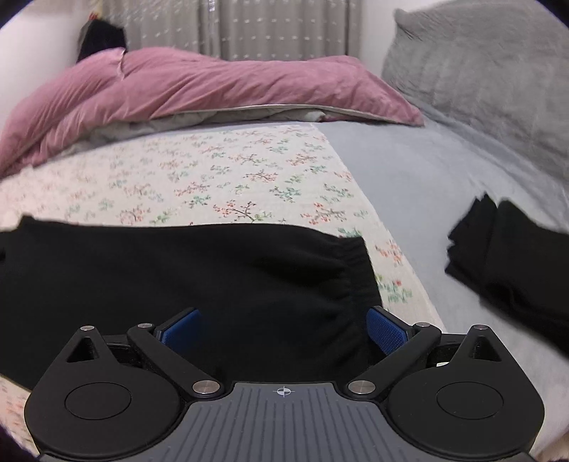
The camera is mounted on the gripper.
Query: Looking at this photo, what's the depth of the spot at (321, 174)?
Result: 0.43 m
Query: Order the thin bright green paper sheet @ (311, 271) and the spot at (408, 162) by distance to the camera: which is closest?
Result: not in this picture
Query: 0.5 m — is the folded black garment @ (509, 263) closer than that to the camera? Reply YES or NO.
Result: YES
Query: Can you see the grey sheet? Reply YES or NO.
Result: YES
